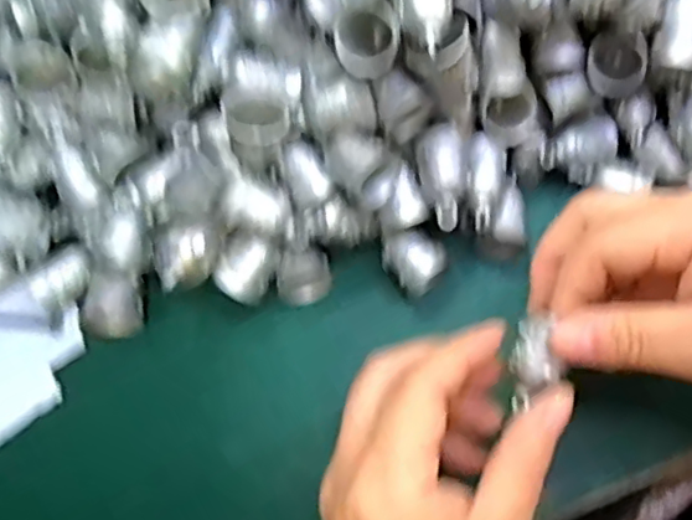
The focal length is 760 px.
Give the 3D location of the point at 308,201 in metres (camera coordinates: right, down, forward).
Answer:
(-0.014, -0.025, 0.324)

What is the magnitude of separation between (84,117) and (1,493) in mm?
167

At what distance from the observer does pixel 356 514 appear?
0.239 metres

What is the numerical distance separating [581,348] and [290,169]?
0.140 metres

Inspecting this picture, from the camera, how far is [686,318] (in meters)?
0.237

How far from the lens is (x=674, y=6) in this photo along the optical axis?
0.297m

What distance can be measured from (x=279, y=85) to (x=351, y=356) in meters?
0.122

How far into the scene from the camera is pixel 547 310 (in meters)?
0.268

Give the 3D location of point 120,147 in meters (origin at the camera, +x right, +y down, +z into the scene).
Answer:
(-0.094, -0.049, 0.346)

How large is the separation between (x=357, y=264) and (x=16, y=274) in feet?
0.493

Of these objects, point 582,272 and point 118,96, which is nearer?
point 582,272

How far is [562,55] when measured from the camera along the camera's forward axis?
1.018ft

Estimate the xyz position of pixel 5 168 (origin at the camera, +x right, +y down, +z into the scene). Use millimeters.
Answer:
(-148, -41, 367)

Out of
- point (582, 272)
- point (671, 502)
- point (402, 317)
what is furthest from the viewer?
point (671, 502)

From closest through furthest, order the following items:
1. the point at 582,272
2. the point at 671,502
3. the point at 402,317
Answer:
the point at 582,272
the point at 402,317
the point at 671,502

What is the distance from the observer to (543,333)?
0.871 feet

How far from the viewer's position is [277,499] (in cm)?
33.6

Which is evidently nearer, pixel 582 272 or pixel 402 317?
pixel 582 272

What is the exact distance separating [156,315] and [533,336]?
17.4 cm

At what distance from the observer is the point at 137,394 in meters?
0.360

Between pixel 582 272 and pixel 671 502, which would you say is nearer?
pixel 582 272

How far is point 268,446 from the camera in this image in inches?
13.51

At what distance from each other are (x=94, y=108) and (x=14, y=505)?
0.174 meters
